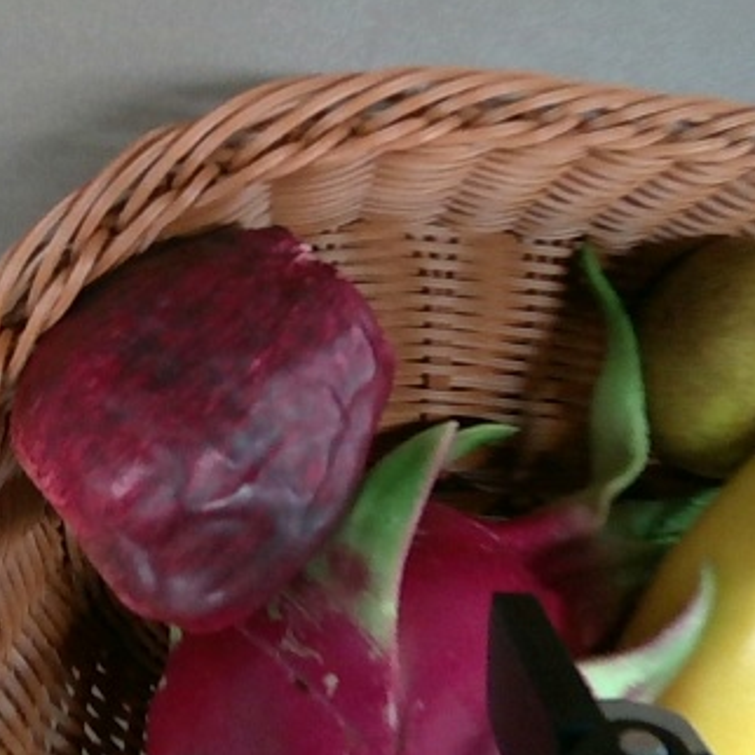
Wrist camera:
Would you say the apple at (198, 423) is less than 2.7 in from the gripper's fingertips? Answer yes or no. Yes.
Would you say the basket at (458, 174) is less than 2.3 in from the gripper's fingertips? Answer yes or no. No.
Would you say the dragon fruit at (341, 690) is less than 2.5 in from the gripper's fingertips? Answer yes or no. Yes.
